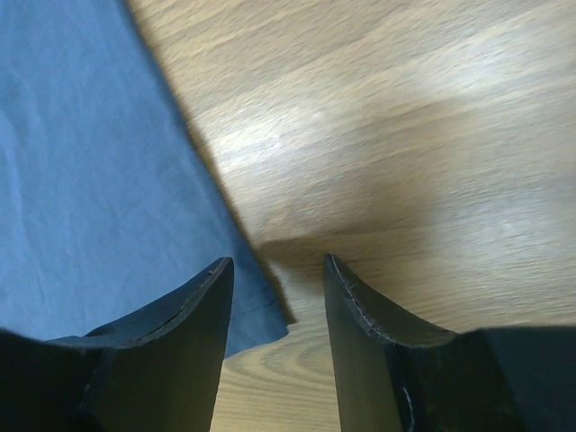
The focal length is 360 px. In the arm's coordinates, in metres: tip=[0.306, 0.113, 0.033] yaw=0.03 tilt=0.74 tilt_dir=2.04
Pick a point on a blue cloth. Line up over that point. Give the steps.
Blue cloth: pixel (114, 213)
Where the gripper would land: (284, 258)
Error right in the picture ≈ -0.096 m
Error up in the picture ≈ 0.014 m
Picture right, in the arm's axes = (cos(yaw), sin(yaw)) = (cos(0.03), sin(0.03)) = (1.000, 0.030)
Picture up, in the arm's axes = (-sin(yaw), cos(yaw)) = (-0.030, 1.000)
Move = error right × picture right + error up × picture up = -0.096 × (1.000, 0.030) + 0.014 × (-0.030, 1.000) = (-0.096, 0.011) m
Goal = tip + move = (0.306, 0.113) + (-0.096, 0.011) = (0.210, 0.124) m
Length of the move = √((-0.096)² + 0.011²) = 0.097 m
Lined up before the move (within 0.02 m)? 0.097 ≥ 0.02, so no
